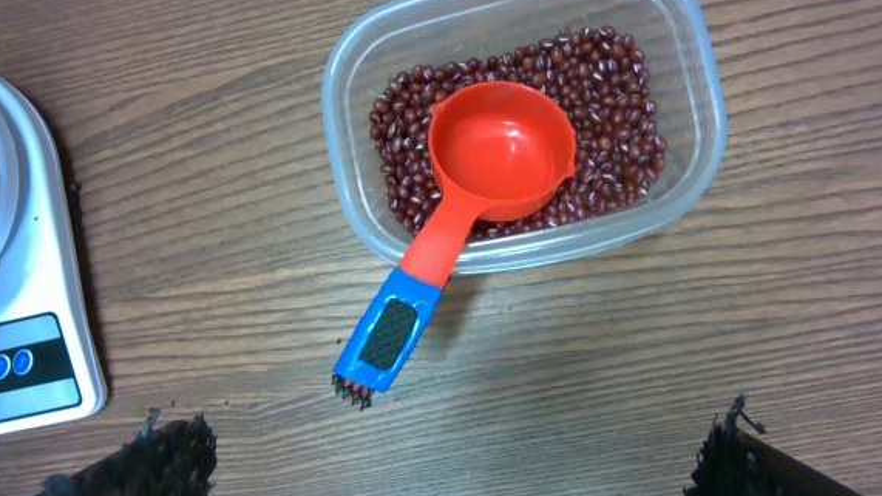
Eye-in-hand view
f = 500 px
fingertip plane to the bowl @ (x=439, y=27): 171 mm
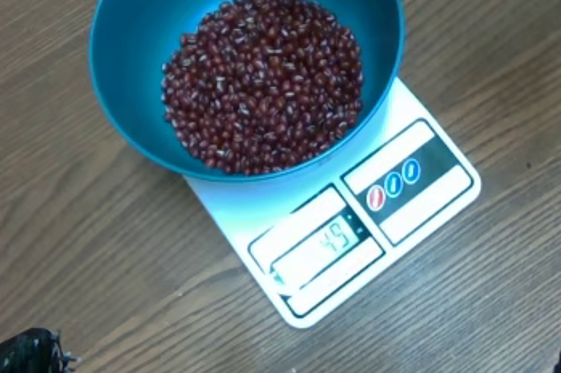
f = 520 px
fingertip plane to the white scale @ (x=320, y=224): 211 mm
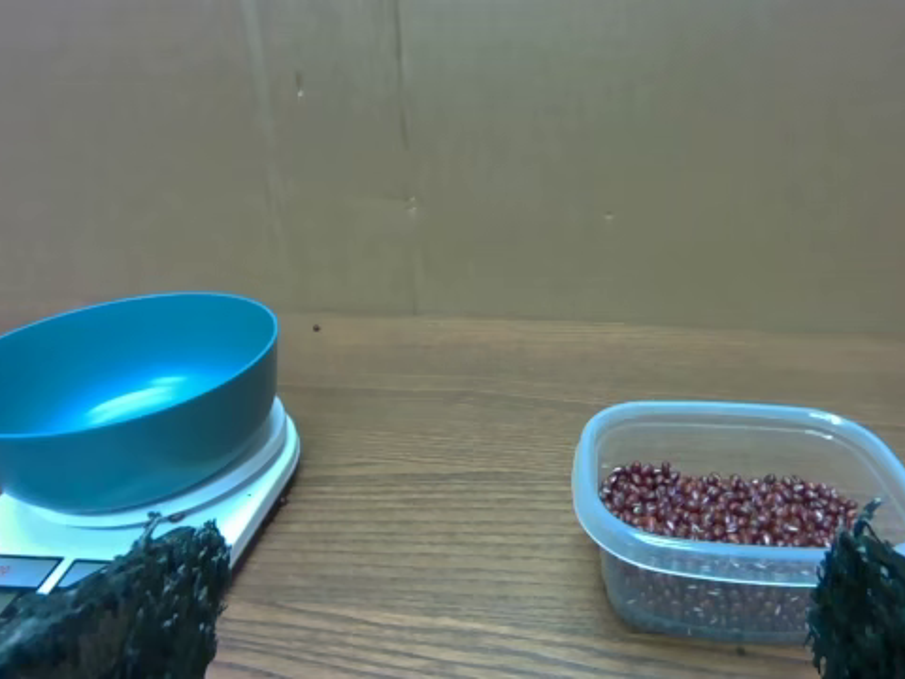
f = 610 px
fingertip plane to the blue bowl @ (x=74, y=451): 157 mm
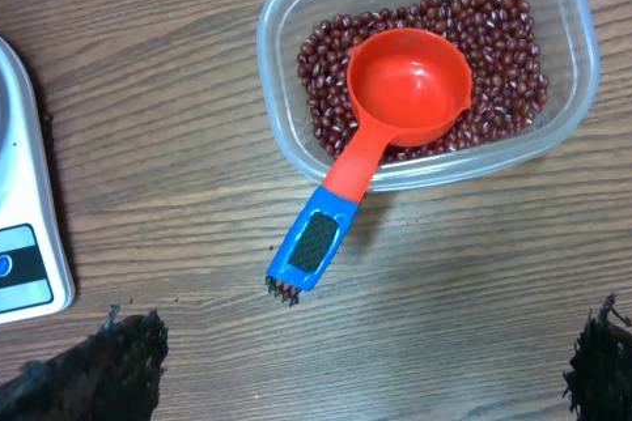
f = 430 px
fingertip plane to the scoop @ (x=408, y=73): 173 mm
